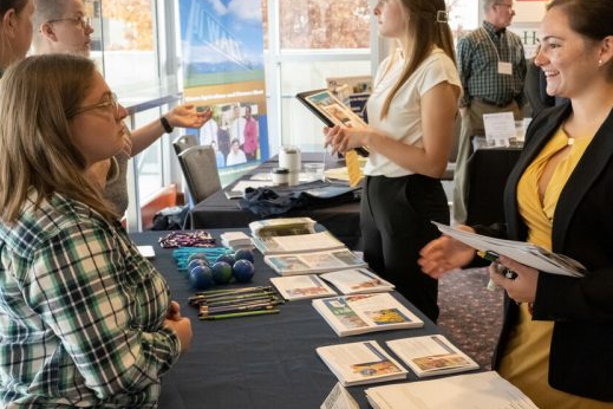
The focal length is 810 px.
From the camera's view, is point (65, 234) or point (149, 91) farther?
point (149, 91)

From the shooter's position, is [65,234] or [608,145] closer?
[65,234]

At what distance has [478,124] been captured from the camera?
5993 millimetres

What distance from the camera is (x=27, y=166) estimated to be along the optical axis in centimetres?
132

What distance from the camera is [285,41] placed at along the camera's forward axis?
7.69 metres

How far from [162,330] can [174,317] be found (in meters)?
0.19

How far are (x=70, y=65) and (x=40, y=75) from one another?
0.19 ft

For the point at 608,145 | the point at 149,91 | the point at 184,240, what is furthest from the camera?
the point at 149,91

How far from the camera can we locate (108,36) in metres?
6.10

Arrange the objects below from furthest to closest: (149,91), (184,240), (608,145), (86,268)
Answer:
(149,91)
(184,240)
(608,145)
(86,268)

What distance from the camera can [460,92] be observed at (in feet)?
8.08

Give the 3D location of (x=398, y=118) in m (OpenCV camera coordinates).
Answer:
(0.29, -0.27, 2.51)

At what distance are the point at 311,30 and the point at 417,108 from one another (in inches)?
210

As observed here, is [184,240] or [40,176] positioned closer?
[40,176]

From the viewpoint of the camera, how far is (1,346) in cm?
133

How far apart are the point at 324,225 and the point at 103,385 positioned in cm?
208

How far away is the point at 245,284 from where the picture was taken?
2321 millimetres

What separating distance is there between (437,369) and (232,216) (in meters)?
1.88

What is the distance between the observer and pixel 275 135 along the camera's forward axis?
790 centimetres

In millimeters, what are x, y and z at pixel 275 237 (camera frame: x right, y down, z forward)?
(-103, 110, 2797)

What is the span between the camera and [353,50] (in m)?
7.61

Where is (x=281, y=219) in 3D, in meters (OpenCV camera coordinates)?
(-0.09, 0.05, 3.01)

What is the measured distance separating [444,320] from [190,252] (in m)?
2.04
